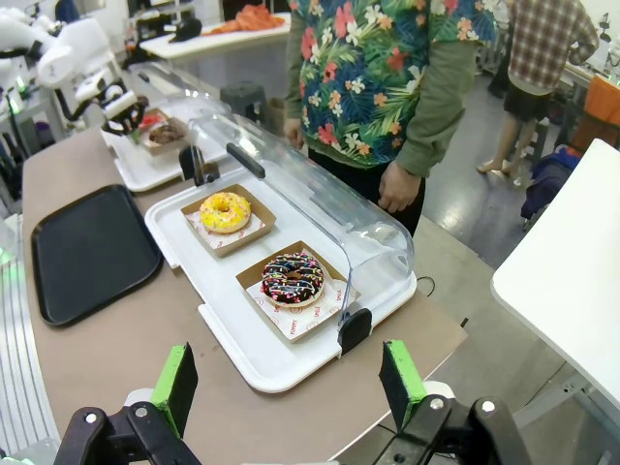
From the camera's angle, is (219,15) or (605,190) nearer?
(605,190)

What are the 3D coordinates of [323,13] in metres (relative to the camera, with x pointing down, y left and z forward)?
(-0.478, -0.026, 0.635)

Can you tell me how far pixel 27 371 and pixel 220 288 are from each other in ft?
1.667

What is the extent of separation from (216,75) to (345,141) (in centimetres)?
346.4

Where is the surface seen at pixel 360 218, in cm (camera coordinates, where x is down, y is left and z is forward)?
(-2.5, -6.0, 41.8)

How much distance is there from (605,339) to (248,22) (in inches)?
88.43

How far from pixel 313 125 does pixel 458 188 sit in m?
1.602

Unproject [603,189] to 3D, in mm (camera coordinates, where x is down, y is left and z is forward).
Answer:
(-147, -857, 764)

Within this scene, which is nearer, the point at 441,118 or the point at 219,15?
the point at 441,118

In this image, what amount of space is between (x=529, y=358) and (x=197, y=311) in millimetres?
1431

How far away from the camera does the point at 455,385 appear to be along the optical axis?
4.044 feet

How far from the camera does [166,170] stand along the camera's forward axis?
30.07 inches

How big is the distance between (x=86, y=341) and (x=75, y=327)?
4.1cm

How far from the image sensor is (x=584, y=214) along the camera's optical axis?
0.681 meters

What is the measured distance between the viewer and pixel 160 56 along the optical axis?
65.06 inches

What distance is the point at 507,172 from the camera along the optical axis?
87.16 inches

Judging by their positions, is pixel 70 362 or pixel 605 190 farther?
pixel 605 190

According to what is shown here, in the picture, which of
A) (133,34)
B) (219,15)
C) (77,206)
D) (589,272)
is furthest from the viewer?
(133,34)

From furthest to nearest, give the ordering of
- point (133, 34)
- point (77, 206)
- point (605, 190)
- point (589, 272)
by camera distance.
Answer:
point (133, 34) → point (605, 190) → point (77, 206) → point (589, 272)

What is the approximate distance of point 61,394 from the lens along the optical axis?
39.9 centimetres

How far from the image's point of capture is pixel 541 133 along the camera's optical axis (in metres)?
1.453

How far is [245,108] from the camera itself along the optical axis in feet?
8.257

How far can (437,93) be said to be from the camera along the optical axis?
0.574m
